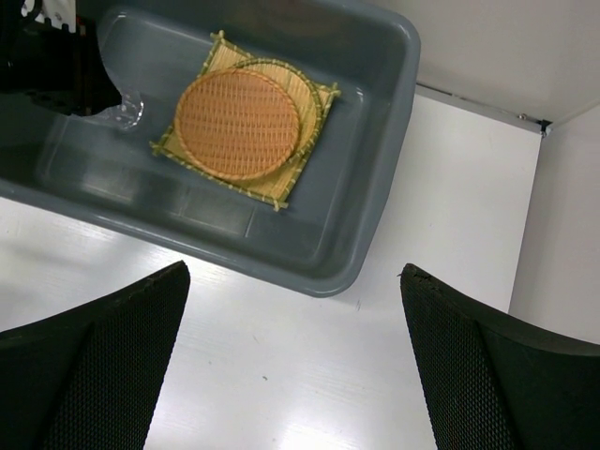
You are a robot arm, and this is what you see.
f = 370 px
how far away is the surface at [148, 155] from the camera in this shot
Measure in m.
About 0.558 m

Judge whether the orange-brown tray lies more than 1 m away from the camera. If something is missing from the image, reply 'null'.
No

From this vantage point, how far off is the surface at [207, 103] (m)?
About 0.542 m

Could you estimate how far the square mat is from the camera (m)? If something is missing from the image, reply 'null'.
About 0.552 m

